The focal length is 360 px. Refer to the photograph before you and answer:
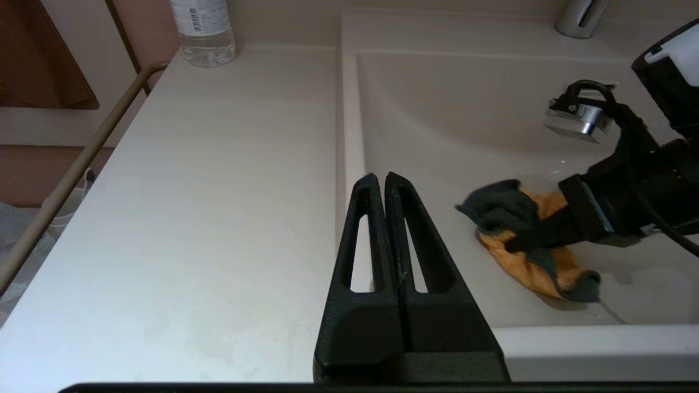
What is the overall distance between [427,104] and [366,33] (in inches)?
4.67

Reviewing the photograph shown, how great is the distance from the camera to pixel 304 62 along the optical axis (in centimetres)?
50.9

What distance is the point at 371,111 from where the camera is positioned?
16.58 inches

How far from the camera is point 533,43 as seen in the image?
437 mm

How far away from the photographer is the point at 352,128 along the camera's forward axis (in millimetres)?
303

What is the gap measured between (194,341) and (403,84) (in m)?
0.35

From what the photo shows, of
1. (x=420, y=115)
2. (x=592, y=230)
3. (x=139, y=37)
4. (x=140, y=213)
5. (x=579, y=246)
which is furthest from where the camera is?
(x=139, y=37)

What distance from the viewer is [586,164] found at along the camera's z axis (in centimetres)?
47.5

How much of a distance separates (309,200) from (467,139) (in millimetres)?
253

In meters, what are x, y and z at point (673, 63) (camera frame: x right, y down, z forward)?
(0.200, -0.087, 0.215)

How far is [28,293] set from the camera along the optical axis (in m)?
0.26

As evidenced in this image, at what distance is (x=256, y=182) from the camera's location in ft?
1.13

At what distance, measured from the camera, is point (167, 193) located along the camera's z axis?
0.33 meters

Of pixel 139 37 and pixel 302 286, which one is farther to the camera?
pixel 139 37

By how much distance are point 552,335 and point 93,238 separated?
34.4 centimetres

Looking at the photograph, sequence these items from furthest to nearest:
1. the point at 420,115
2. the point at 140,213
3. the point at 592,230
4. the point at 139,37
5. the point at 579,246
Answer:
the point at 139,37, the point at 420,115, the point at 579,246, the point at 140,213, the point at 592,230

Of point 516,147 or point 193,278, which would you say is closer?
point 193,278

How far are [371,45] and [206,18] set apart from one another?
208 mm

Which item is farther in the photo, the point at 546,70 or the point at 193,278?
the point at 546,70

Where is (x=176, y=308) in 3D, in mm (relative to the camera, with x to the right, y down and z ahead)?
(-126, 76, 258)

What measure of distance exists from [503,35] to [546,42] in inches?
2.06

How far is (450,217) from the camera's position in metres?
0.40

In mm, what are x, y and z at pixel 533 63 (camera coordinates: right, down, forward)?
(219, -167, 414)
